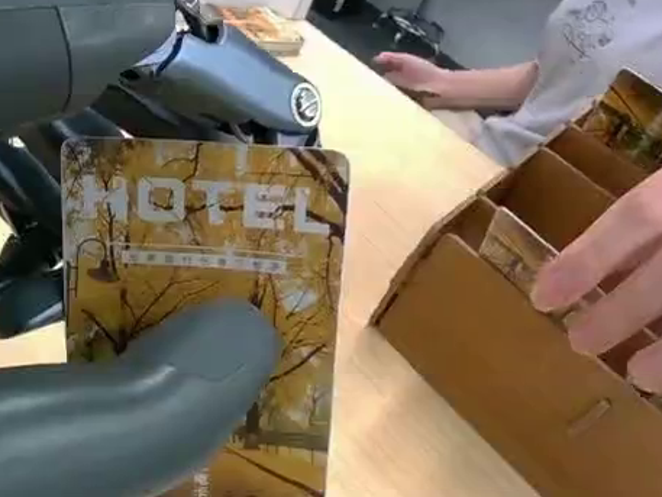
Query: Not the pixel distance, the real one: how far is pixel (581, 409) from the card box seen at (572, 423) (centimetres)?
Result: 0.8 centimetres.
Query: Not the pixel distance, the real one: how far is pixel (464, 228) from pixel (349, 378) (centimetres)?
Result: 8.4 centimetres.
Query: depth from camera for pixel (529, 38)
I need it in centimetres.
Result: 207.3 centimetres.
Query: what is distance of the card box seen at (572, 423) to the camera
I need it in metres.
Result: 0.254 metres.
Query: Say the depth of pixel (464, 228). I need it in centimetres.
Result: 28.4 centimetres.
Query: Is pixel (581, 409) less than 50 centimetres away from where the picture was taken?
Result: Yep.
